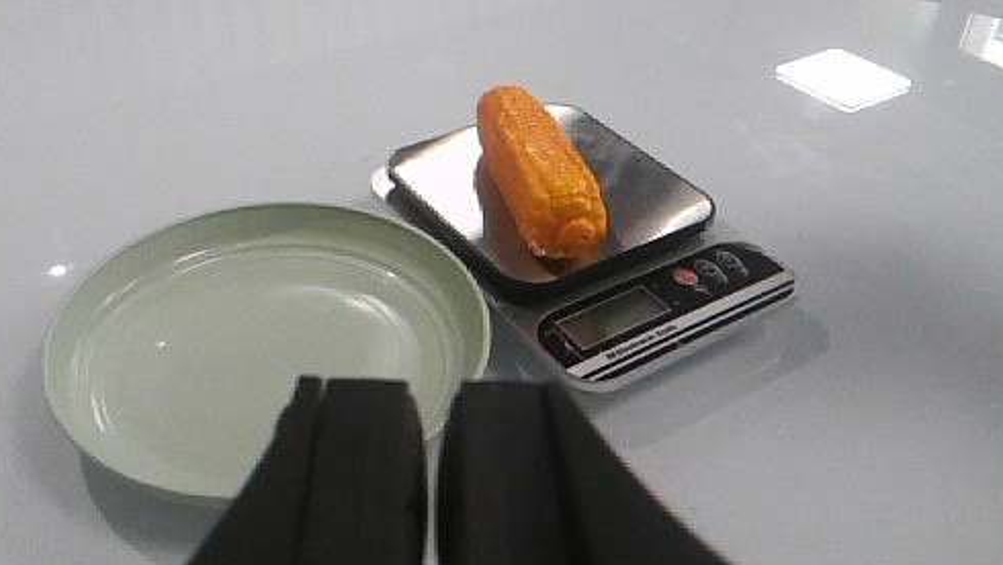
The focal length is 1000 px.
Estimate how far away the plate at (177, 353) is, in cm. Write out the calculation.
Physical span ≈ 19.4 cm
Opposite edges: (51, 406), (470, 278)
Span in the image = √((470 - 51)² + (406 - 278)²) = 438 px
Distance from the camera = focal length · physical span / span in the image = 1000 · 19.4 / 438 = 44.3 cm
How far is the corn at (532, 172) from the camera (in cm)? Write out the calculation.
Physical span ≈ 4.2 cm
Opposite edges: (500, 189), (577, 150)
Span in the image = √((577 - 500)² + (189 - 150)²) = 86 px
Distance from the camera = focal length · physical span / span in the image = 1000 · 4.2 / 86 = 48.8 cm
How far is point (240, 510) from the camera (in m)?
0.086
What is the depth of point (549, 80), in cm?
72.2
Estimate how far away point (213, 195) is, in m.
0.593
